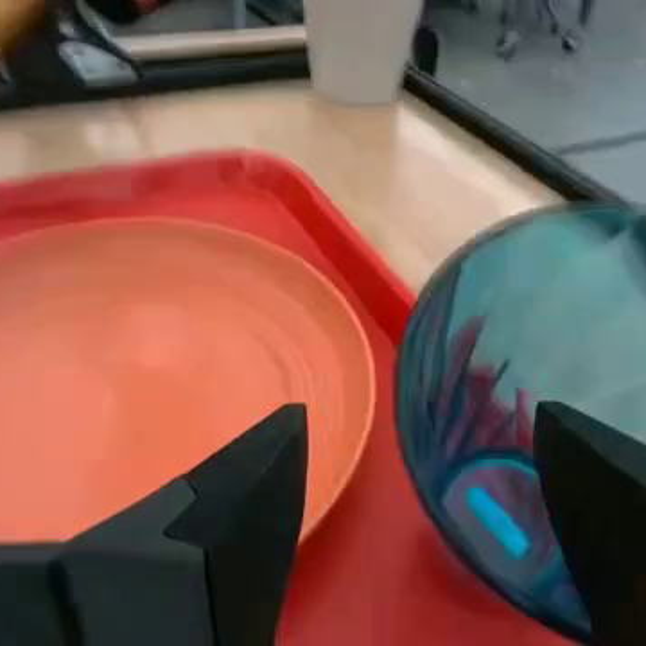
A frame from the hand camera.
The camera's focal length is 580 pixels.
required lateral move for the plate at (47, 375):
Left.
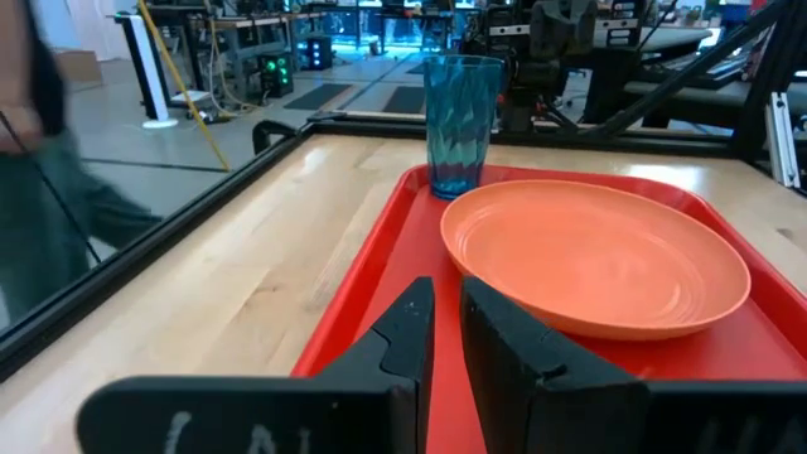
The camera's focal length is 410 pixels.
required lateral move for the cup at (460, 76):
Right.
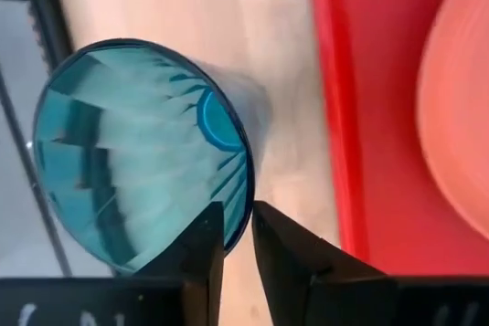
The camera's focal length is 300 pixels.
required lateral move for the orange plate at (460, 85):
Right.
